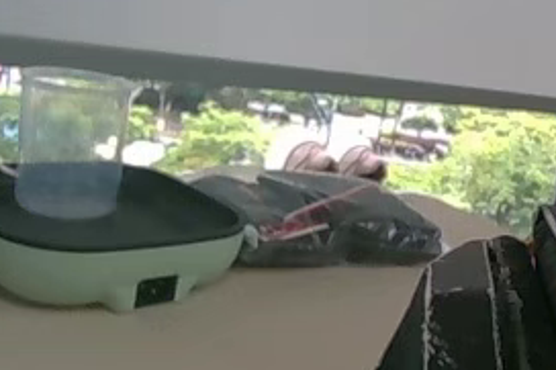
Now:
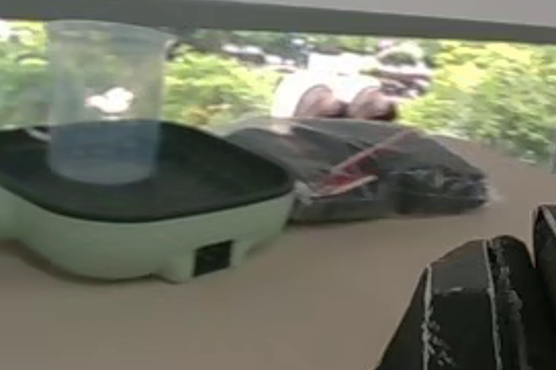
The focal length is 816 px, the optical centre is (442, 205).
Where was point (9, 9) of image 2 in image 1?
[8, 56]
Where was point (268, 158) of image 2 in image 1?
[224, 202]
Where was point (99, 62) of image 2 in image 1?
[66, 106]
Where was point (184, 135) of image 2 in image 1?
[151, 179]
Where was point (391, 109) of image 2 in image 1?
[380, 168]
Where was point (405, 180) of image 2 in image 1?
[357, 231]
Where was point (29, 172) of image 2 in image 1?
out of view
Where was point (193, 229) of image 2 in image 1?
[137, 263]
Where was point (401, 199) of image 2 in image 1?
[352, 248]
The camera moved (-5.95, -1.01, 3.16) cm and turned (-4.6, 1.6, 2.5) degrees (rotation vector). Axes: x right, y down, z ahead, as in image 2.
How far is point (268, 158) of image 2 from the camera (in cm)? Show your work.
Match in image 1: (224, 202)
Lens distortion: small
Without the rotation = (224, 202) rotated by (4.6, -1.6, -2.5) degrees = (197, 146)
Disparity in x = 197 - 268 = -71 px
Pixels from centre = 197 - 442 = -245 px
Depth = (focal length × move right - pixels from centre × move ahead) / disparity = (816 × (-5.95) - (-245) × 3.16) / (-71) = (-4855.2 - (-774.2)) / (-71) = -4081 / (-71) = 57.5 cm
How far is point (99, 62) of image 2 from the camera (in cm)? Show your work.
Match in image 1: (66, 106)
Lens distortion: small
Without the rotation = (66, 106) rotated by (4.6, -1.6, -2.5) degrees = (28, 54)
Disparity in x = 28 - 99 = -71 px
Pixels from centre = 28 - 442 = -414 px
Depth = (focal length × move right - pixels from centre × move ahead) / disparity = (816 × (-5.95) - (-414) × 3.16) / (-71) = (-4855.2 - (-1308.24)) / (-71) = -3546.96 / (-71) = 50.0 cm
